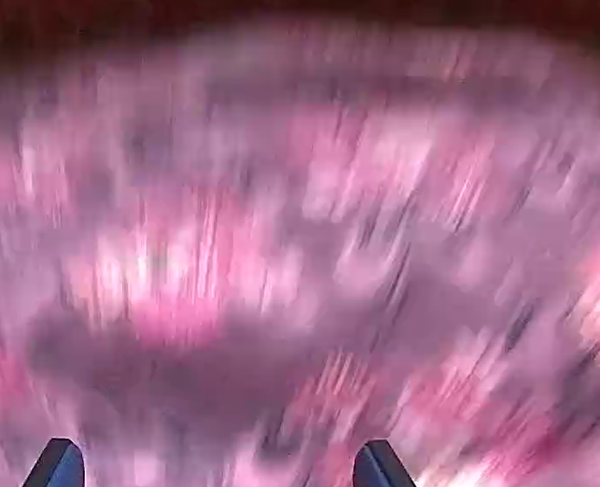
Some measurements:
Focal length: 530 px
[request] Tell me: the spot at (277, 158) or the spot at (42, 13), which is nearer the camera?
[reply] the spot at (277, 158)
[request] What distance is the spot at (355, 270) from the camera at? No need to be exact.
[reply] 17cm
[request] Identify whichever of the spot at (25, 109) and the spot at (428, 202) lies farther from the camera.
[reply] the spot at (25, 109)
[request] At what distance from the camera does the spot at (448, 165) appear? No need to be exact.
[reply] 20cm
